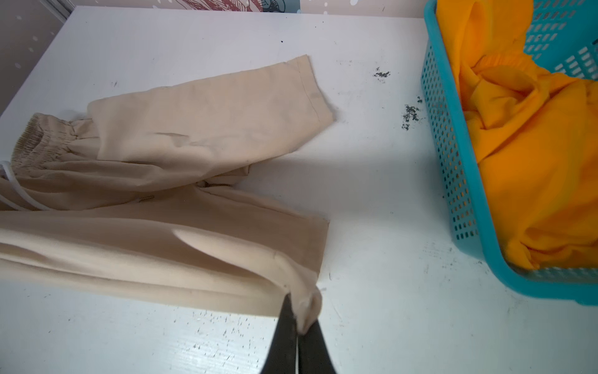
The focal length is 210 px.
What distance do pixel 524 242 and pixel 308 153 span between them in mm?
270

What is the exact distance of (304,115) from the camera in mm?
369

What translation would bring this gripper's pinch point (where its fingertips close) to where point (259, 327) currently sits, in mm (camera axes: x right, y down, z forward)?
(-50, 127, 182)

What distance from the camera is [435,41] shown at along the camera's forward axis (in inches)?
10.20

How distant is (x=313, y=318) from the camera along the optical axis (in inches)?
3.02

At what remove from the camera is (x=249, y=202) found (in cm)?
31.6

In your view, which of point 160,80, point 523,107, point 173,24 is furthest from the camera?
point 173,24

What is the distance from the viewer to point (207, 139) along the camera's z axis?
0.35 metres

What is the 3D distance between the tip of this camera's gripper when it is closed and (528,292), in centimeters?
20.8

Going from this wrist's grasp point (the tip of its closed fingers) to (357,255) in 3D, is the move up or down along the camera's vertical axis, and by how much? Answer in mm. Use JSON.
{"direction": "down", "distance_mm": 43}

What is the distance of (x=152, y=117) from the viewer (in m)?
0.38

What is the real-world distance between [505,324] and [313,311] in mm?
316

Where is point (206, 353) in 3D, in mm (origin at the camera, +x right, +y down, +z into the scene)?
(-119, 207, 273)

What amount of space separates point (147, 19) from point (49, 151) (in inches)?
13.79

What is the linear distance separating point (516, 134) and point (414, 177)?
12.6 cm

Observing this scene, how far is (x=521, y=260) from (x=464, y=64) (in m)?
0.21

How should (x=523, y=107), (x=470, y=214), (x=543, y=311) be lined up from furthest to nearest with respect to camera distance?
(x=543, y=311)
(x=470, y=214)
(x=523, y=107)

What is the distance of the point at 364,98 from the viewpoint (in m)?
0.37

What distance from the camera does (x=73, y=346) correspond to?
29.1 cm

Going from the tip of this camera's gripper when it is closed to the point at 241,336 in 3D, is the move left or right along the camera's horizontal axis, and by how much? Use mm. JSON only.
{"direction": "left", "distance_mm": 73}

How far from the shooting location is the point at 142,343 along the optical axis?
28.4 centimetres

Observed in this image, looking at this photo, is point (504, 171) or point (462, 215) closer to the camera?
point (504, 171)

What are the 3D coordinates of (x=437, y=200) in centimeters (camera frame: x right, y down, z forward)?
(20.1, 2.3, 30.3)

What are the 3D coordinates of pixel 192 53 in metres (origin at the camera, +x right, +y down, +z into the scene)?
(-0.226, -0.259, 0.446)

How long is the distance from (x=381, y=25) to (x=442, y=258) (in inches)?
16.32

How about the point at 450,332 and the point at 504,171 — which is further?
the point at 450,332

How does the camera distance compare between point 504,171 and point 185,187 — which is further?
point 185,187
